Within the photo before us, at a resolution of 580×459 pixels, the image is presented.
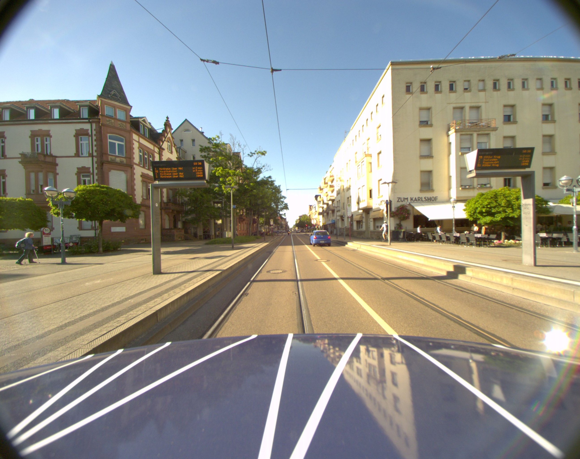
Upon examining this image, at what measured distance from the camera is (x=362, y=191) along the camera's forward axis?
2845 cm

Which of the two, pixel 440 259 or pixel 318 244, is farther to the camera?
pixel 318 244

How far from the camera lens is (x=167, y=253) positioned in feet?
49.6

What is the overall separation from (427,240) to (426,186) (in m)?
5.71

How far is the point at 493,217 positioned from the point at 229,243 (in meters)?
23.0

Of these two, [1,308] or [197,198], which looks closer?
[1,308]

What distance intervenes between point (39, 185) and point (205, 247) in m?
19.7

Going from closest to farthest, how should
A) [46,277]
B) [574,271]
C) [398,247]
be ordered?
1. [574,271]
2. [46,277]
3. [398,247]

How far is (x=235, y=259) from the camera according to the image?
9.65 m

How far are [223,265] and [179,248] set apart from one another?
13.3 meters

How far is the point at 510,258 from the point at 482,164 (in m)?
5.91

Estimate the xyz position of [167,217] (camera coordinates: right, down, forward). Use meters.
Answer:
(-18.52, -2.05, 30.41)

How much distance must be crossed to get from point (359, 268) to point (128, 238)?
1027 inches

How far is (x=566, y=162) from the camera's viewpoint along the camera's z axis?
21072 millimetres

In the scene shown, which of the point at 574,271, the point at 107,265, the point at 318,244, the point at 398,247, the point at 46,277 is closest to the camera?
the point at 574,271

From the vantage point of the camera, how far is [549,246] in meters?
12.8

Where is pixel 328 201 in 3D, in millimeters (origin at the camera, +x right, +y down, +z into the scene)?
(11482, -9162, 62474)

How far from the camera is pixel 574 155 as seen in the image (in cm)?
2103

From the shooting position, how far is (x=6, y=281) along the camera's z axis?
24.7 ft

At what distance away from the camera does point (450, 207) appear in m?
20.0

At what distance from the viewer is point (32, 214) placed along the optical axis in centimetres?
1634

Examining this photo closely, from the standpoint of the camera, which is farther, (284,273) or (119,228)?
(119,228)

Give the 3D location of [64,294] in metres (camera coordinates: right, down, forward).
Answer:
(-5.78, 1.59, 5.20)
